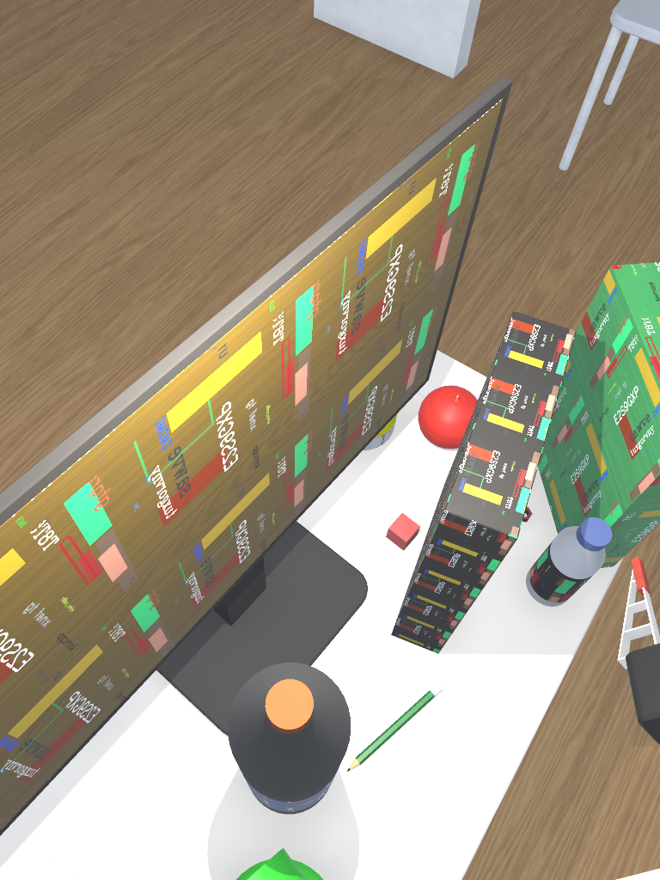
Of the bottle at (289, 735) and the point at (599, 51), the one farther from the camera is the point at (599, 51).
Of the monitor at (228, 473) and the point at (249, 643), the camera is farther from the point at (249, 643).
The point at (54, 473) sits 33.5 centimeters from the camera.
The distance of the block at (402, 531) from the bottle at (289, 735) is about 38.7 centimeters.
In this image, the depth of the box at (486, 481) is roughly 53.1 centimeters.
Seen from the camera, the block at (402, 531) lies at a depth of 82.7 centimeters.
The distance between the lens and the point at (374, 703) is 75.8 centimeters.
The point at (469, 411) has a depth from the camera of 86.3 centimeters.
